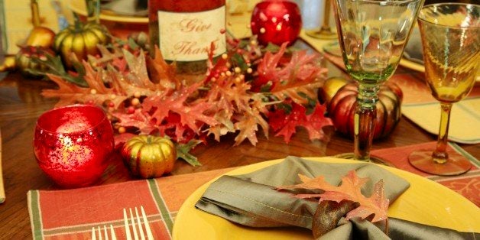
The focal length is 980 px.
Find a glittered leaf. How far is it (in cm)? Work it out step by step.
Position in the image: (348, 194)
Edge pixels: (278, 187), (387, 205)
Apparent span = sqrt((387 - 278)^2 + (205 - 187)^2) = 110 px
Real span ≈ 9.9 cm
Distance = focal length * real span / apparent span = 980 * 9.9 / 110 = 88.2 cm
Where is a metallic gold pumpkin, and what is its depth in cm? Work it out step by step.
Position in the image: (348, 105)
Edge pixels: (319, 98), (400, 113)
Apparent span = sqrt((400 - 319)^2 + (113 - 98)^2) = 82 px
Real span ≈ 10.0 cm
Distance = focal length * real span / apparent span = 980 * 10.0 / 82 = 119.5 cm
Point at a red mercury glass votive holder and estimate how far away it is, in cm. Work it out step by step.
Position in the image: (73, 144)
Edge pixels: (63, 186), (82, 105)
Apparent span = sqrt((82 - 63)^2 + (186 - 105)^2) = 83 px
Real span ≈ 9.0 cm
Distance = focal length * real span / apparent span = 980 * 9.0 / 83 = 106.3 cm
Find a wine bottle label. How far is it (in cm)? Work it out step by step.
Position in the image: (191, 34)
Edge pixels: (159, 38), (224, 29)
Apparent span = sqrt((224 - 159)^2 + (38 - 29)^2) = 66 px
Real span ≈ 8.0 cm
Distance = focal length * real span / apparent span = 980 * 8.0 / 66 = 118.8 cm
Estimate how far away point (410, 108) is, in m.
1.278
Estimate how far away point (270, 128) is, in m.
1.210
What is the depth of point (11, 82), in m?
1.345
